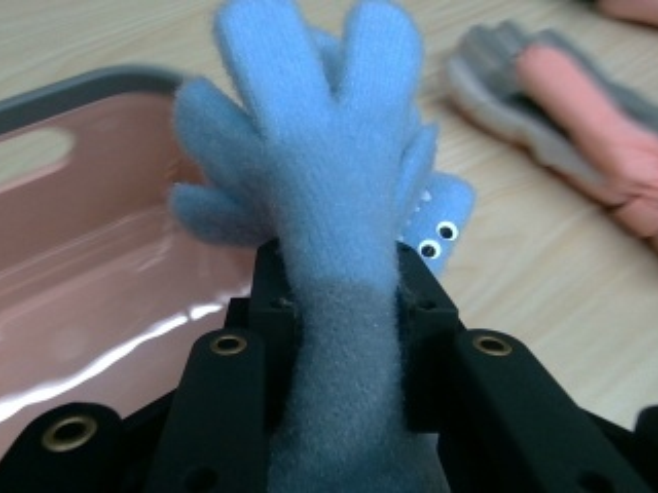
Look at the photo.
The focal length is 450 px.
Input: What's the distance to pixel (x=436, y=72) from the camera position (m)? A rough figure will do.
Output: 0.33m
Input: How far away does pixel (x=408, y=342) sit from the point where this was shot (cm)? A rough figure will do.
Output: 8cm
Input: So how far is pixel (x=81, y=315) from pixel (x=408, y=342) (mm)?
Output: 188mm
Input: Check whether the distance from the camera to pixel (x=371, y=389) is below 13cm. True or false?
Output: true
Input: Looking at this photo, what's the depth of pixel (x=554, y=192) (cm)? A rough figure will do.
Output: 30cm
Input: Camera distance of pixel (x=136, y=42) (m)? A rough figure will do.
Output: 0.30m
